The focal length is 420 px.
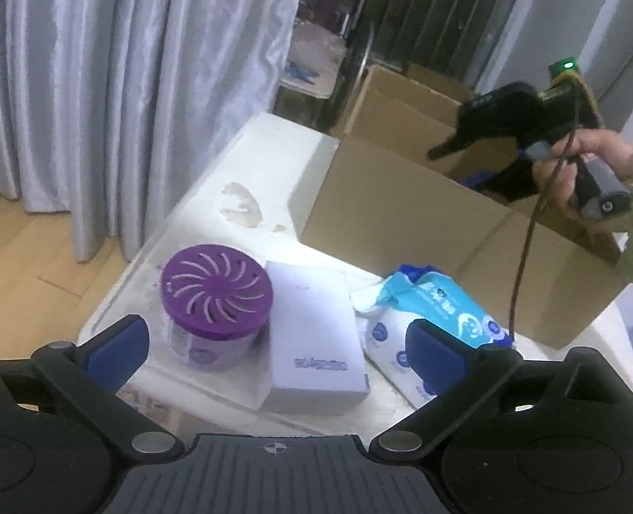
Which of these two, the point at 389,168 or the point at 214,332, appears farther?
the point at 389,168

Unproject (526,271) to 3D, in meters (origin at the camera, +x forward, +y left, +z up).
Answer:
(0.310, -0.168, -0.013)

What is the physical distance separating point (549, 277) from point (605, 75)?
1.53 m

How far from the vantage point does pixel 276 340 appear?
0.738 ft

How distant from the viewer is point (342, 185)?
11.83 inches

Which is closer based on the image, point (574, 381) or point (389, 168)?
point (574, 381)

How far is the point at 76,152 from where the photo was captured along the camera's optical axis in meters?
0.66

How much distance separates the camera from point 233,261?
0.789 ft

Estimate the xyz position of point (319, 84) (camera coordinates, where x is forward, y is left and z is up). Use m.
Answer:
(0.855, -0.011, 0.367)

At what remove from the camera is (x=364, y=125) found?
0.48m

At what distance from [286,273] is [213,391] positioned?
86mm

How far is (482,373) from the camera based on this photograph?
8.6 cm

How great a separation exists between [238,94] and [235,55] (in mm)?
86

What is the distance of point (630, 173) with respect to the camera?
0.789ft

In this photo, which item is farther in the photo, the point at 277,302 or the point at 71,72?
the point at 71,72

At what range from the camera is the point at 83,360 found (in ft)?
0.29

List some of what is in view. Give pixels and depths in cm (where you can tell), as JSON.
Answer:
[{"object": "open cardboard box", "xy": [415, 213], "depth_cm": 30.3}, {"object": "white table", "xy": [253, 169], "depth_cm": 39.4}, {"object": "cable", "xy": [525, 251]}, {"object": "white box", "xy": [313, 336], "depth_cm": 23.5}, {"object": "blue-white wipes pack", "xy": [436, 316]}, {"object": "purple round air freshener", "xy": [214, 302], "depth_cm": 21.7}]

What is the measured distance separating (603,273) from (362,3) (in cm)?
128.5
